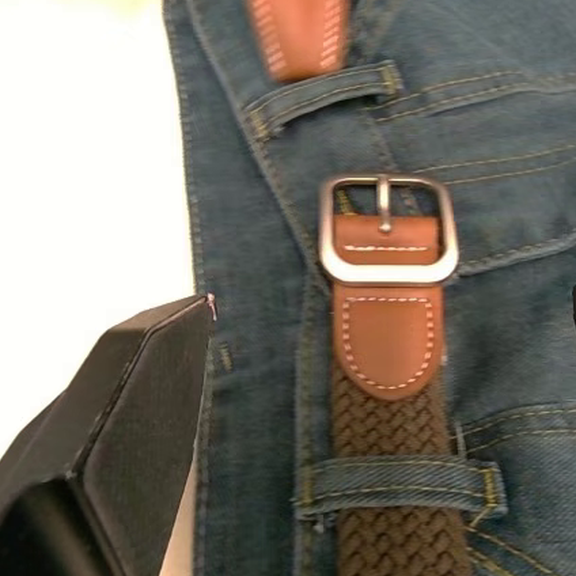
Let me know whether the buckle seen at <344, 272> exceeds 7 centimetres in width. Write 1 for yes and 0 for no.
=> 0
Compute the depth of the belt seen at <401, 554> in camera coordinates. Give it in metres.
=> Roughly 0.118 metres.
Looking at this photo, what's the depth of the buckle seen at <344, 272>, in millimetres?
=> Roughly 146 millimetres.
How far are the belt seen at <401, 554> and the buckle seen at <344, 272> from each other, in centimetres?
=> Roughly 7.1 centimetres.
